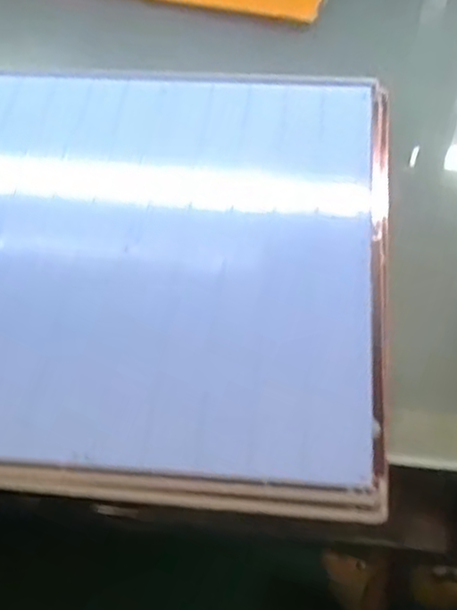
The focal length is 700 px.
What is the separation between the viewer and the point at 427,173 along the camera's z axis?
902 millimetres

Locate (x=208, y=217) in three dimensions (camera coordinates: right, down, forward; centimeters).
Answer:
(-2.5, -10.4, 90.7)

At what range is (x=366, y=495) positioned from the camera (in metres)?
0.323

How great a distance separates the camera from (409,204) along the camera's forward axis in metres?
0.921

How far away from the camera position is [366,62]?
2.621 ft

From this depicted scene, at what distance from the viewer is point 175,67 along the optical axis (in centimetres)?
66.6

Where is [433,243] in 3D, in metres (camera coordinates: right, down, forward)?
(0.263, -0.074, 0.929)

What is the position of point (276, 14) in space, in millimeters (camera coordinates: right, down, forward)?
(37, -221, 595)

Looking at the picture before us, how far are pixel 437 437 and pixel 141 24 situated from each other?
1.474 feet

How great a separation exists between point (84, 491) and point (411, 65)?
2.074 feet

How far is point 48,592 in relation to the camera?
0.870 metres

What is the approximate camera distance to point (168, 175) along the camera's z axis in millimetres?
805

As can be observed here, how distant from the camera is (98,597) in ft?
2.896

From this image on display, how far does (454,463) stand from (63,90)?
1.323ft

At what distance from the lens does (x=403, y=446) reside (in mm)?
344
